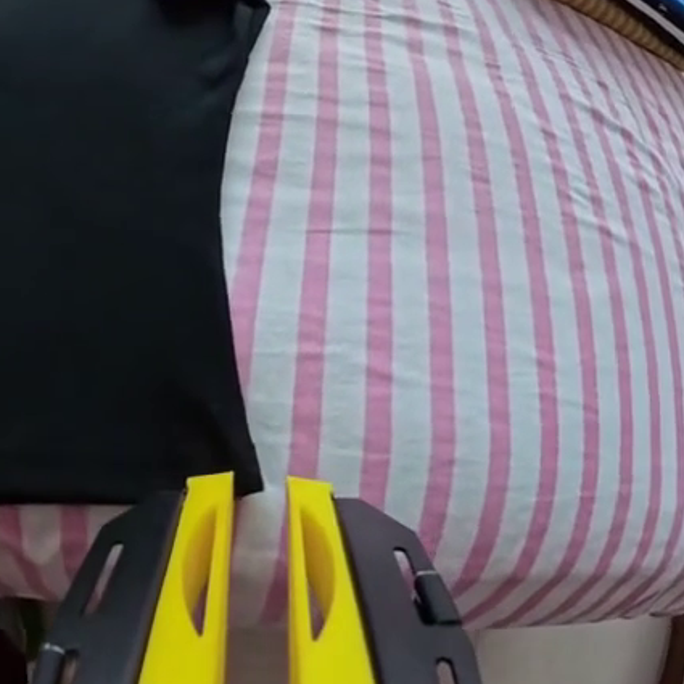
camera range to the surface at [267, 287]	9 inches
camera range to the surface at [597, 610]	11 inches
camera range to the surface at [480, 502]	9 inches
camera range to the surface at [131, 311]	8 inches
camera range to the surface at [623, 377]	11 inches
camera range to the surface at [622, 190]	14 inches
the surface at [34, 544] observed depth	6 inches
